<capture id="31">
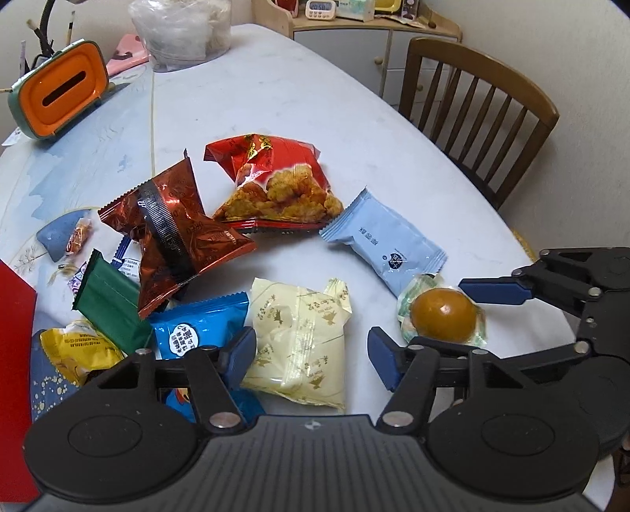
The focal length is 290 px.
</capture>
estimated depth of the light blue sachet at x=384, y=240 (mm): 206
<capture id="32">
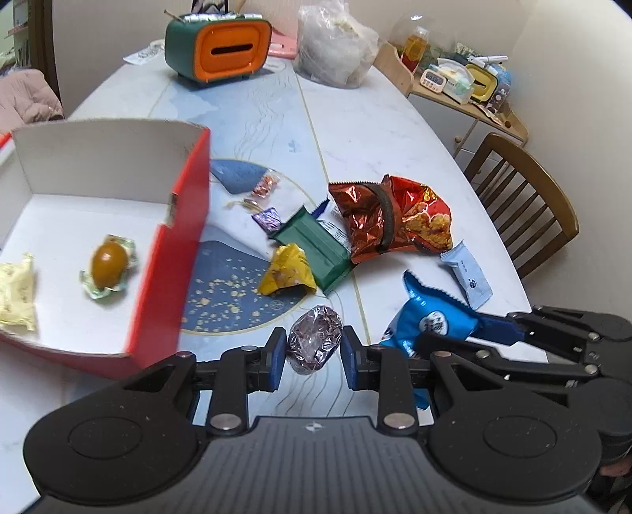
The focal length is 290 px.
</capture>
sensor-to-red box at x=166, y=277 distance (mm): 180
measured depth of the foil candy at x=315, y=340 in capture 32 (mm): 138
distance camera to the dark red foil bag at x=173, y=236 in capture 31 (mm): 156
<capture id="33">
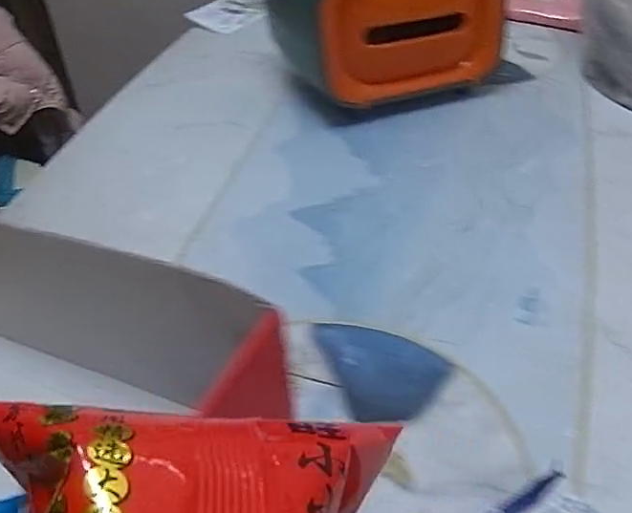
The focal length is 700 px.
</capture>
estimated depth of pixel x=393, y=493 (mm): 354
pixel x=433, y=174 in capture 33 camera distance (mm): 566
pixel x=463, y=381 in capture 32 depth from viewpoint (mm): 80
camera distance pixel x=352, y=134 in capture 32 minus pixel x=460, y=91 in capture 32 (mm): -257
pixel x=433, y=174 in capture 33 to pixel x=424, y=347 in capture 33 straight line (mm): 185
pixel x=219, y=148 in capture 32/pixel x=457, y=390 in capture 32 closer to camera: pixel x=457, y=390 in capture 32
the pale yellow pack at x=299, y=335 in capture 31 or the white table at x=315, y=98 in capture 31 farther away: white table
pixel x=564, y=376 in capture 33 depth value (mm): 406
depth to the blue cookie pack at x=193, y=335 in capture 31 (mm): 151
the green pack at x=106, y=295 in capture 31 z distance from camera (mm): 176
